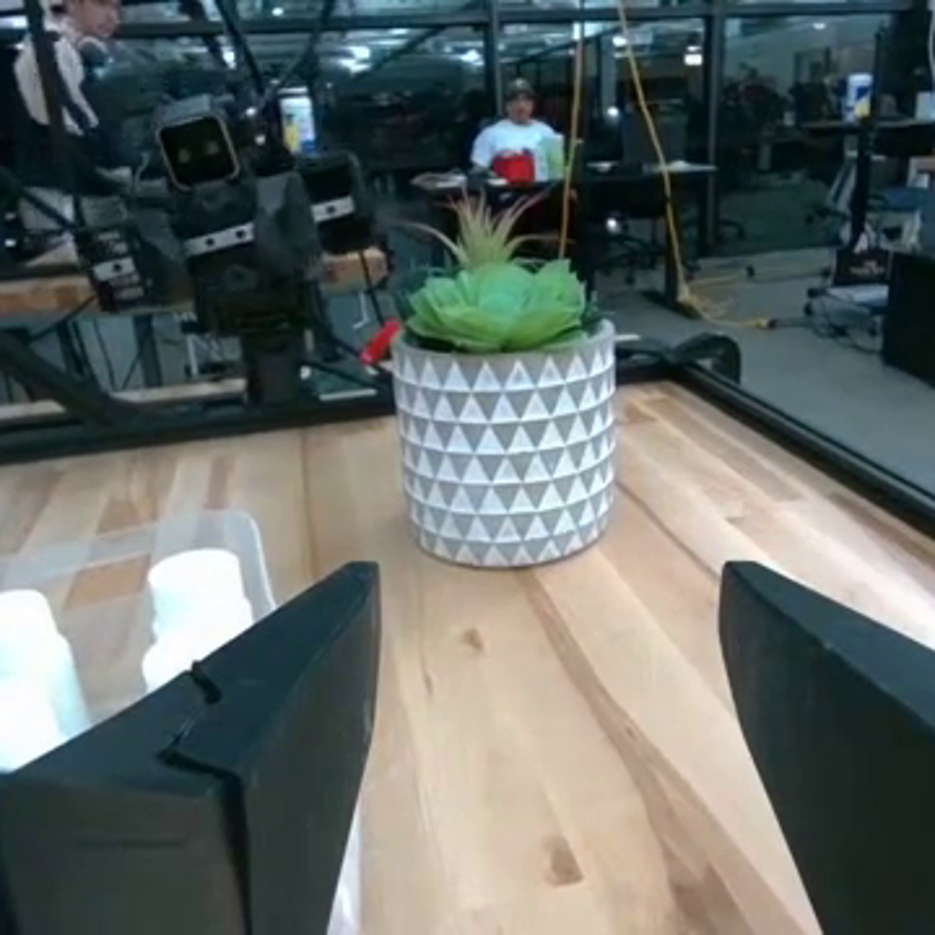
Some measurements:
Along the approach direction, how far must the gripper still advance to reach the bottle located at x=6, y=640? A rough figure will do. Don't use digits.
fourteen centimetres
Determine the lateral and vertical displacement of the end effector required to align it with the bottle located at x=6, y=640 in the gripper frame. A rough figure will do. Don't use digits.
seventeen centimetres to the left, ten centimetres down
